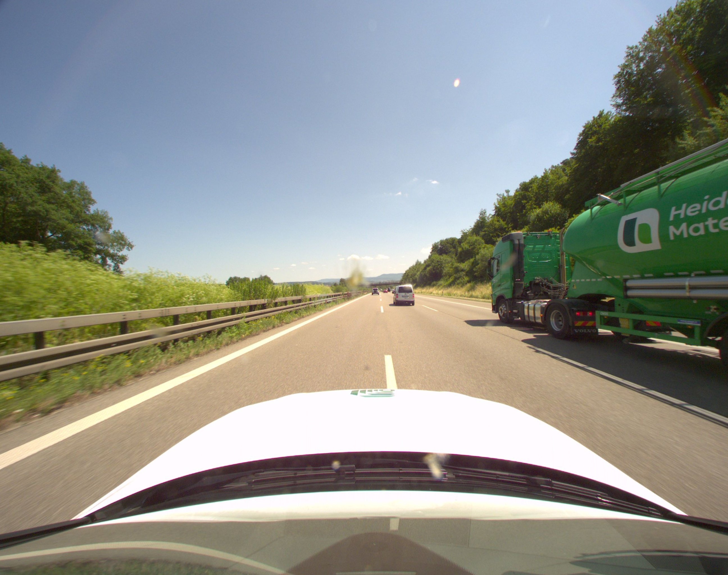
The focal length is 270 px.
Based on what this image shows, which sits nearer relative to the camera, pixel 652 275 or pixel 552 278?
pixel 652 275

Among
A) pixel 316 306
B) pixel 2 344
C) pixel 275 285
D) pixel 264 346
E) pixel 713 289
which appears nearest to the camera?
pixel 2 344

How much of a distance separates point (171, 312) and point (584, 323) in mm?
10423

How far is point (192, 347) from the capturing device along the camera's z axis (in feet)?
20.9

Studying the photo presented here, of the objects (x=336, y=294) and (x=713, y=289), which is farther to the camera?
(x=336, y=294)

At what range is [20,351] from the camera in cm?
368

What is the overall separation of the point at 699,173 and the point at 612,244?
1752 mm

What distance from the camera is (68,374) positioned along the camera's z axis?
4.00m

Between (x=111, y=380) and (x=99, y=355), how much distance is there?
50 cm

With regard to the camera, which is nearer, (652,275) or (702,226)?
(702,226)

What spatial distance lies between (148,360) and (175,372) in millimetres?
542

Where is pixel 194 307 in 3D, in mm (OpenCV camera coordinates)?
(-4608, 565, 7200)

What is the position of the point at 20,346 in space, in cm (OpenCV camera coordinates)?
(-569, 97, 444)

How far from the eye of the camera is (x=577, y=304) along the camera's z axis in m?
7.37

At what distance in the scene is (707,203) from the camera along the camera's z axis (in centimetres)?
437

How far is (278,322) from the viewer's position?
11438 mm

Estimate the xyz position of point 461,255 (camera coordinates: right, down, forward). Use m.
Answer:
(21.73, -6.95, 64.10)

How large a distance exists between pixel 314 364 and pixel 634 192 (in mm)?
7970

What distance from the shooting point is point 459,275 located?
55.5 meters

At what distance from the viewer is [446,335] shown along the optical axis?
345 inches

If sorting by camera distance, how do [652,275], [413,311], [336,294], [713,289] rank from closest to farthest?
[713,289] → [652,275] → [413,311] → [336,294]

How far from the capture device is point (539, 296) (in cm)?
991

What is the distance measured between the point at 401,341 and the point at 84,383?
251 inches
